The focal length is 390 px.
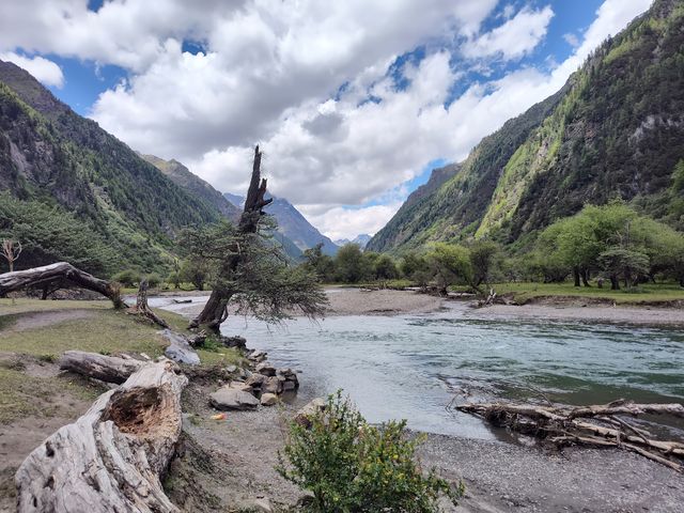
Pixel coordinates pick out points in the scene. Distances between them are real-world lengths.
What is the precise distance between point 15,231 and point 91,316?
37245 millimetres

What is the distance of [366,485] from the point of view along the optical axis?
5.49 meters

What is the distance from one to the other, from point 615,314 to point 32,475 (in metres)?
51.6

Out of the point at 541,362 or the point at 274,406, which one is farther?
the point at 541,362

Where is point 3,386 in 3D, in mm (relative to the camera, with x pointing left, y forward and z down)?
(7863, 9109, 3019)

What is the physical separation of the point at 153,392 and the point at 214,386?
300 inches

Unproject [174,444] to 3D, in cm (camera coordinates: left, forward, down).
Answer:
(303, 710, 340)

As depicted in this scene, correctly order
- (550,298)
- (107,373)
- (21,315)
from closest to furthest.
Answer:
(107,373) < (21,315) < (550,298)

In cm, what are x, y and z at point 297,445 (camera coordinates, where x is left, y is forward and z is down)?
(70, 620, 299)

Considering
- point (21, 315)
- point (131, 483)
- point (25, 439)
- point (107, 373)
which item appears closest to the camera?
point (131, 483)

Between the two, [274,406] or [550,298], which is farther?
[550,298]

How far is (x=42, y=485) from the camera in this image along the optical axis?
4.84 metres

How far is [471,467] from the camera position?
10.6m

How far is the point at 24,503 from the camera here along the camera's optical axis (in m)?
4.70

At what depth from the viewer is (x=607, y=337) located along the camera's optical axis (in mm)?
32031

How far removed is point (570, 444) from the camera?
12.2m

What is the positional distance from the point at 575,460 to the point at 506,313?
42.0m

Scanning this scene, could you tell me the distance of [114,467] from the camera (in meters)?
4.93

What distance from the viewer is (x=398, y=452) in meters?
5.78

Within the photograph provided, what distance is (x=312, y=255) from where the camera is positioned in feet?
90.0

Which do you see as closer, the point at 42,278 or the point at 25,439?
the point at 25,439

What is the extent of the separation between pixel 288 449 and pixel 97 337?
46.3ft

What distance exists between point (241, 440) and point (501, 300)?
5863cm
